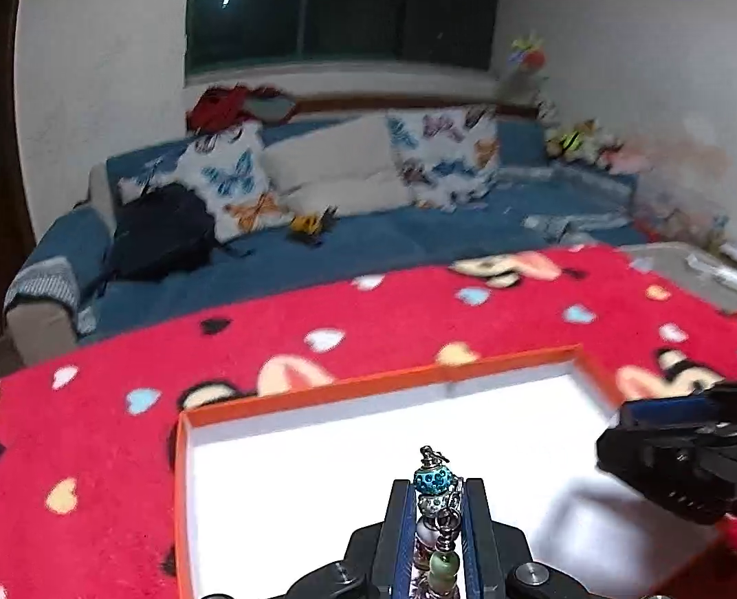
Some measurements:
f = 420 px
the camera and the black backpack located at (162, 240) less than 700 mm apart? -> no
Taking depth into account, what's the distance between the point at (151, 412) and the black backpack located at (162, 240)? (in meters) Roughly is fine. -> ~1.09 m
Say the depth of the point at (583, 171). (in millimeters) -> ~1995 mm
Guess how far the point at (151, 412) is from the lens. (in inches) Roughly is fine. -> ~12 in
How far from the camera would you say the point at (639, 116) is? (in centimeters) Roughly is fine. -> ~178 cm
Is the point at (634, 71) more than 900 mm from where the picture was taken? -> yes
